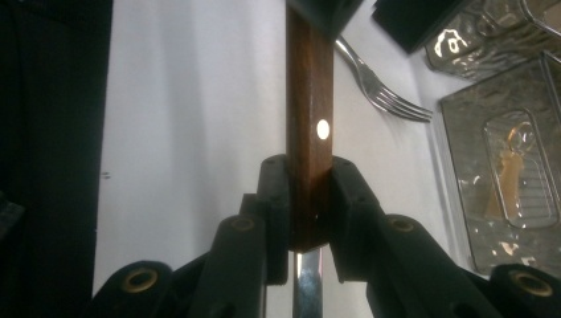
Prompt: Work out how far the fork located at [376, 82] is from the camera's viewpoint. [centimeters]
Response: Approximately 21.7 centimeters.

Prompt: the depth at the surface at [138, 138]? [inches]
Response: 4.9 inches or so.

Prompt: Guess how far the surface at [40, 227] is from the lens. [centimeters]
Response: 10.3 centimeters from the camera.

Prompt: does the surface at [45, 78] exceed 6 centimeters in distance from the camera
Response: yes

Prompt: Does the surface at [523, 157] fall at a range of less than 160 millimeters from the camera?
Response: no

